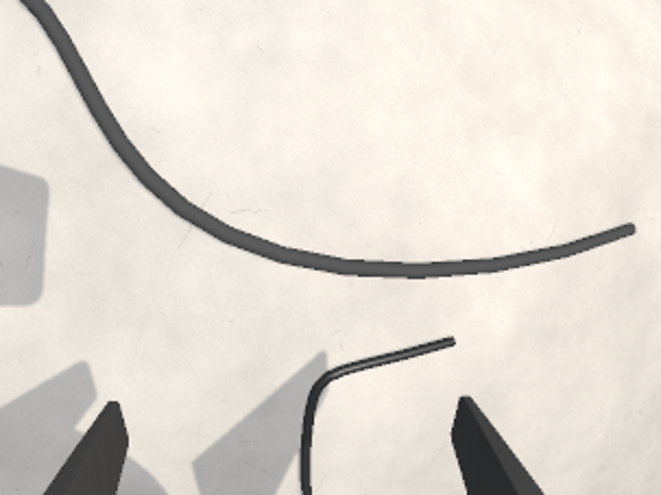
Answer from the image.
Depth-wise, the spot at (334,11) or the spot at (404,478): which comes first? Answer: the spot at (334,11)
Please estimate how far the spot at (121,195) lies from the spot at (334,11). A rough figure will do. Answer: 10 cm
Length of the straight line joining the spot at (14,7) and the spot at (49,293)? A rough figure will do. Answer: 11 cm
Which of the spot at (14,7) or the spot at (494,64) is the shorter distance from the camera? Answer: the spot at (14,7)
Compute the depth of the spot at (121,195) in camera coordinates. A rough figure will do. Answer: 16 cm
depth of the spot at (243,445)
A rough figure will do. Answer: 19 cm
